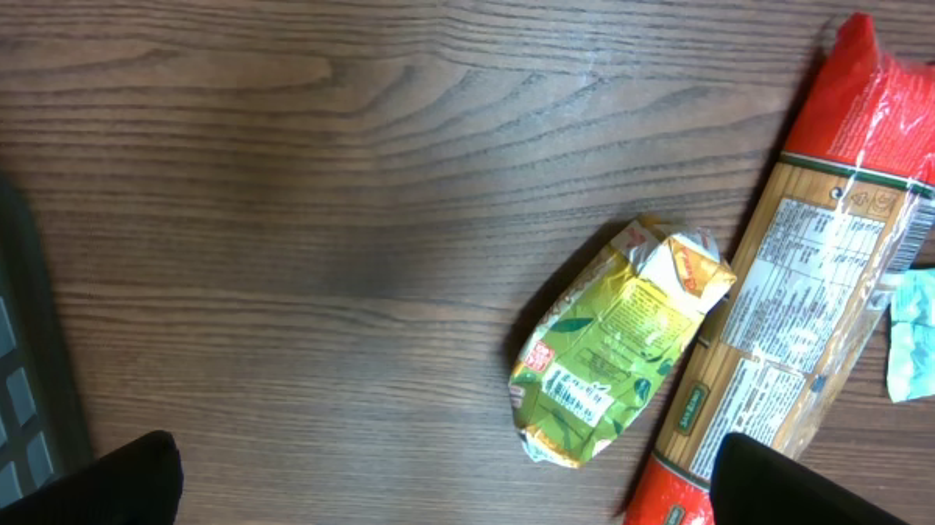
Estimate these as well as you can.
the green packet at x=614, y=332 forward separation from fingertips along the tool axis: 0.138 m
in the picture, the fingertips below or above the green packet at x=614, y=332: below
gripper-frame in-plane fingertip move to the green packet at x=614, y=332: right 0.085 m, then down 0.057 m
